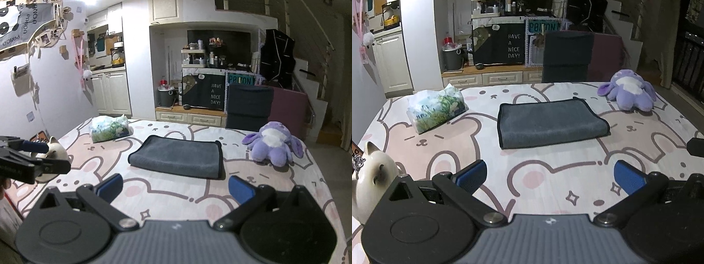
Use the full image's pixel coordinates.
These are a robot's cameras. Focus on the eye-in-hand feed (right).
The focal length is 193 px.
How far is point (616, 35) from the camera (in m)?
2.192
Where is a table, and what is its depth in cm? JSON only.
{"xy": [551, 176], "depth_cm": 40.9}
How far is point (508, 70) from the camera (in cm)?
218.5
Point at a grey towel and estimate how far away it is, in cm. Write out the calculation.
Location: (551, 124)
Endpoints: (497, 127), (601, 117)
Size in the image = √((601 − 497)² + (127 − 117)²) = 104 px
Physical size ≈ 30.4 cm
Depth = focal length × physical size / size in the image = 193 × 30.4 / 104 = 56.4 cm
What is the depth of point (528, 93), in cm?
70.4
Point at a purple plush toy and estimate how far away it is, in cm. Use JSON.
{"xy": [628, 93], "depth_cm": 63.5}
